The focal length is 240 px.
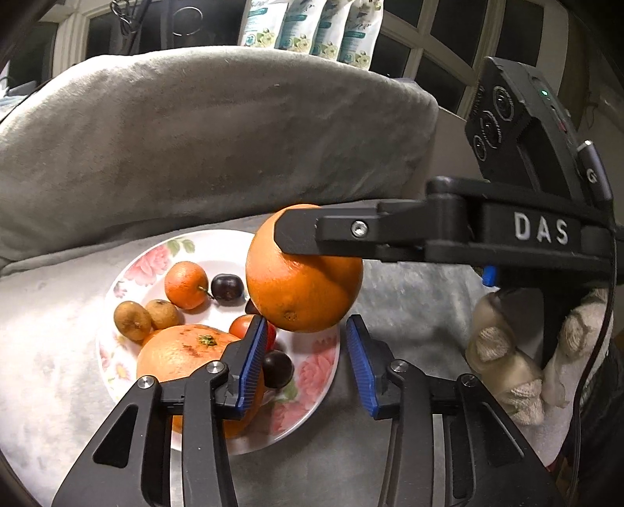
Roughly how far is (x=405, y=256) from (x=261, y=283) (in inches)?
2.43

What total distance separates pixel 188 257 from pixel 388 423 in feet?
0.69

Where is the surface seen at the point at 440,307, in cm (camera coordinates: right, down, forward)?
(14.4, 5.2, 22.8)

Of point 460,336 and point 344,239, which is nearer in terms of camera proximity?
point 344,239

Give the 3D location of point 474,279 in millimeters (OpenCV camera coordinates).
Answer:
(228, 28, 270)

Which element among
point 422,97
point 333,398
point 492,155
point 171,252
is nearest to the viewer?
point 492,155

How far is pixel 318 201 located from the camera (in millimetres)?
320

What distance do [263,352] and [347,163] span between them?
0.27 m

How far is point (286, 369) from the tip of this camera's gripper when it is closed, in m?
0.04

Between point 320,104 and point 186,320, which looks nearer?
point 186,320

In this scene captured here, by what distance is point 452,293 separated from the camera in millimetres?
246

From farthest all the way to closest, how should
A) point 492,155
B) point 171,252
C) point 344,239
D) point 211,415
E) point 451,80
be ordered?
point 451,80, point 171,252, point 492,155, point 344,239, point 211,415

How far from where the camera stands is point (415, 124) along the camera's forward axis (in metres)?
0.29

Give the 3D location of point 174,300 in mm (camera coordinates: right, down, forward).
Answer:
(-99, 31, 159)

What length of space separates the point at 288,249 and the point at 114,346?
0.473 feet

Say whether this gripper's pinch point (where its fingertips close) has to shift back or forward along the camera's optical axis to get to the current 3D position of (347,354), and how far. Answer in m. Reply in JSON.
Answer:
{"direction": "forward", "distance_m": 0.048}

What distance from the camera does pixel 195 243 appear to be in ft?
0.65

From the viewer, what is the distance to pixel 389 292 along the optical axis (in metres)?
0.23

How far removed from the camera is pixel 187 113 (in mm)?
165

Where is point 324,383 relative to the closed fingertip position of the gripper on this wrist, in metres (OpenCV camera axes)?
(0.011, 0.041, 0.003)

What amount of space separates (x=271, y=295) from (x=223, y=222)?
191 mm

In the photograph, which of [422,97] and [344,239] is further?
[422,97]

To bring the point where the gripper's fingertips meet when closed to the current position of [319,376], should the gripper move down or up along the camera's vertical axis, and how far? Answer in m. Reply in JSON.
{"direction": "down", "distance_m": 0.039}

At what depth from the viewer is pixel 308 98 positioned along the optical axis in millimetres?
212

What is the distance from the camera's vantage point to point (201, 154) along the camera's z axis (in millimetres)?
201

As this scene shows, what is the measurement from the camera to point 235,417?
0.209ft

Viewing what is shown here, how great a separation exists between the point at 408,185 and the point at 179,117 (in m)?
0.36
